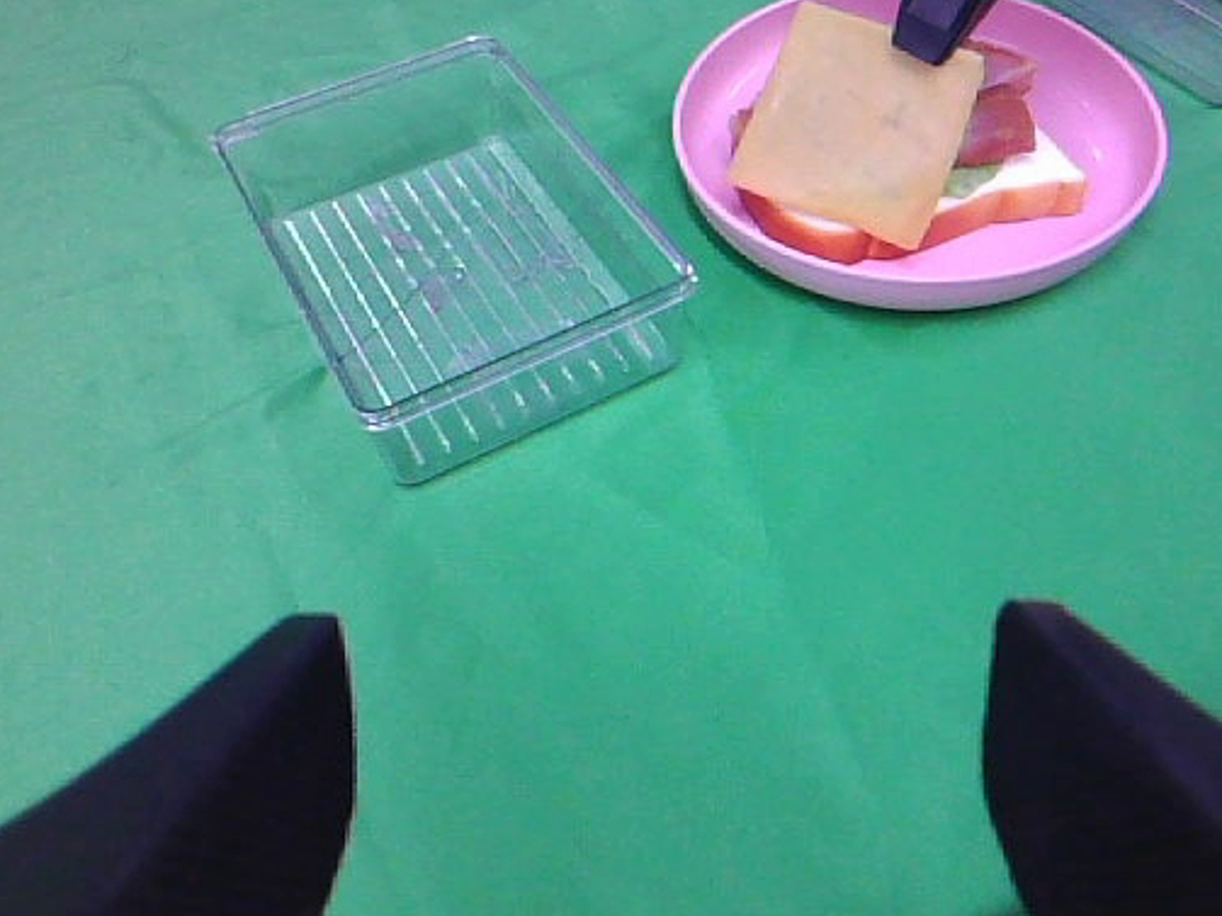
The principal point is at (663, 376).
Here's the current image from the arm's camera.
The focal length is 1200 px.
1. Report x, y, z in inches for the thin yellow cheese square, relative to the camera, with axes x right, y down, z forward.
(3.1, -4.0, 19.8)
